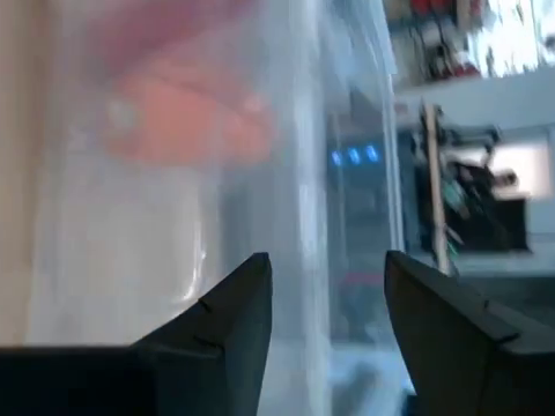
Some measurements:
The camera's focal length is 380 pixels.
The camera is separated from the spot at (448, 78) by 407.7 centimeters.
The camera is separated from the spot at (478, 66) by 397.2 centimeters.
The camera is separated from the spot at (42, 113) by 19.6 centimeters.
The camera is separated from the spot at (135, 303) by 24.4 centimeters.
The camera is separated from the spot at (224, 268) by 33.3 centimeters.
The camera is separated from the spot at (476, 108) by 401.2 centimeters.
